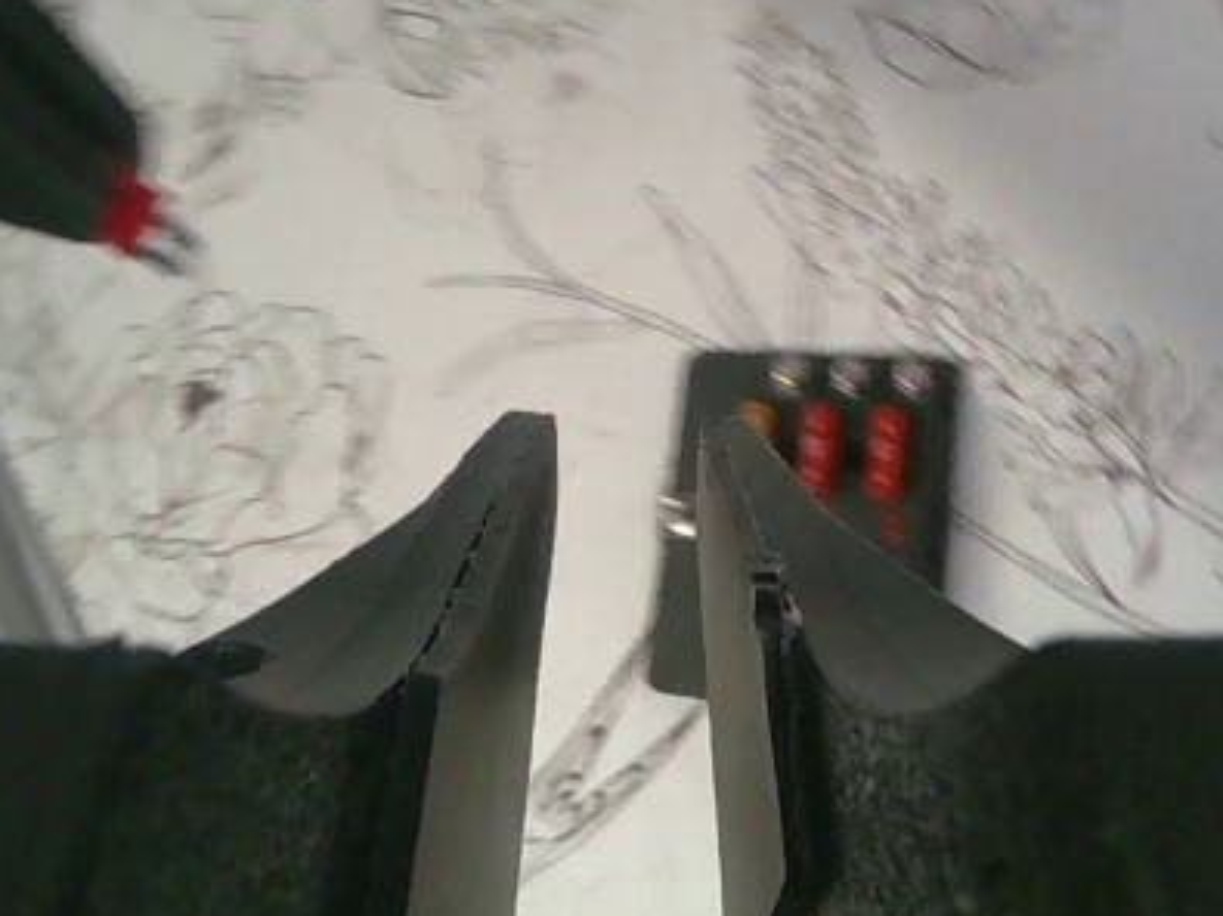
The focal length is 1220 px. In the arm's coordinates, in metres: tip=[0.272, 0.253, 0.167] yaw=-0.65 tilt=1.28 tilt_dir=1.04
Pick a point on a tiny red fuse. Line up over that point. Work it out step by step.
Tiny red fuse: at (890, 425)
Where the gripper would land: (878, 603)
Gap right in the image ≈ 0.010 m
Gap up in the image ≈ 0.034 m
Image right, in the arm's axes = (cos(yaw), sin(yaw)) = (cos(-0.65), sin(-0.65)) = (0.796, -0.605)
Image up, in the arm's axes = (-sin(yaw), cos(yaw)) = (0.605, 0.796)
Move = gap right × image right + gap up × image up = 0.010 × (0.796, -0.605) + 0.034 × (0.605, 0.796) = (0.029, 0.021) m
Goal = tip + move = (0.272, 0.253) + (0.029, 0.021) = (0.301, 0.274) m
Length of the move = √(0.029² + 0.021²) = 0.036 m
Already lined up (within 0.02 m)? 0.036 ≥ 0.02, so no
